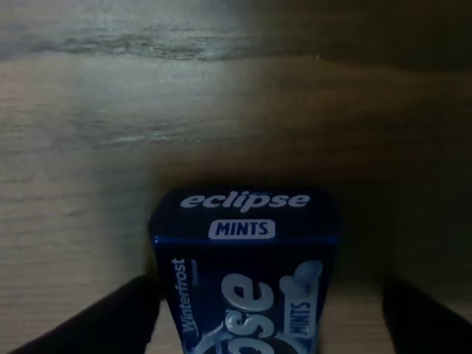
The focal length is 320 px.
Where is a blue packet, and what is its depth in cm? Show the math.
Location: (244, 240)
Endpoints: (158, 270), (330, 270)
Apparent size = 330 − 158 = 172 px
Real size ≈ 3.6 cm
Distance = focal length × real size / apparent size = 320 × 3.6 / 172 = 6.7 cm
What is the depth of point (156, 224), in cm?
6.6
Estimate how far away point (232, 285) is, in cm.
6.7
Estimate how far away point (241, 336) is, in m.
0.073
